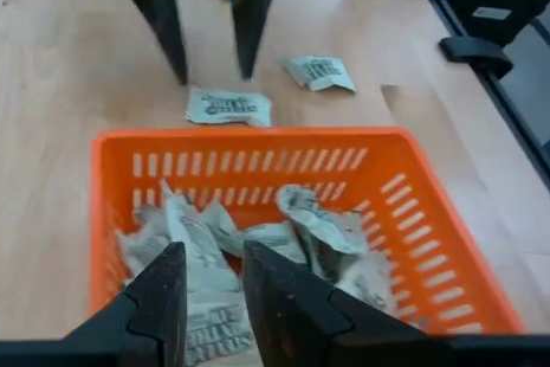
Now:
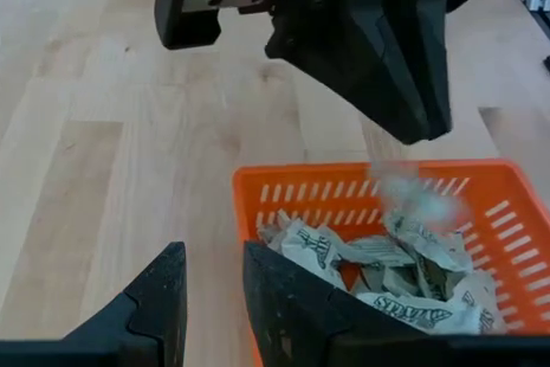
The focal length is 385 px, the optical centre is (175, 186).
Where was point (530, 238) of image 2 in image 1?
[423, 214]
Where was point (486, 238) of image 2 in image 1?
[381, 216]
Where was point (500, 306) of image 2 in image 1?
[394, 289]
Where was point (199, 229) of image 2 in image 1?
[67, 213]
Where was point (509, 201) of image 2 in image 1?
[404, 174]
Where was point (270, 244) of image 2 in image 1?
[143, 227]
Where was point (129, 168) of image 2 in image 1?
out of view
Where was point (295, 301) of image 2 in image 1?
on the gripper
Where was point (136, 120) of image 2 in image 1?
[4, 83]
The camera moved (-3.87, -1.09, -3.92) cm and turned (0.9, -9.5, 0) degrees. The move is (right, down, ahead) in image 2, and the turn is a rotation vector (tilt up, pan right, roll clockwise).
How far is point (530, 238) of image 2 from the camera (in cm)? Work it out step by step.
In image 1: (423, 214)
Lens distortion: small
Without the rotation = (423, 214) rotated by (-0.9, 9.5, 0) degrees = (526, 224)
Parallax in y = 224 - 238 = -14 px
Pixels from centre = 224 - 186 = 38 px
Depth = (focal length × move down - pixels from centre × move ahead) / parallax = (385 × (-1.09) - 38 × (-3.92)) / (-14) = (-419.65 - (-148.96)) / (-14) = -270.69 / (-14) = 19.3 cm
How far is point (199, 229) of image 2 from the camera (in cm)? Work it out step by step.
In image 1: (67, 213)
Lens distortion: small
Without the rotation = (67, 213) rotated by (-0.9, 9.5, 0) degrees = (133, 218)
Parallax in x = 133 - 199 = -66 px
Pixels from centre = 133 - 175 = -42 px
Depth = (focal length × move right - pixels from centre × move ahead) / parallax = (385 × (-3.87) - (-42) × (-3.92)) / (-66) = (-1489.95 - 164.64) / (-66) = -1654.59 / (-66) = 25.1 cm
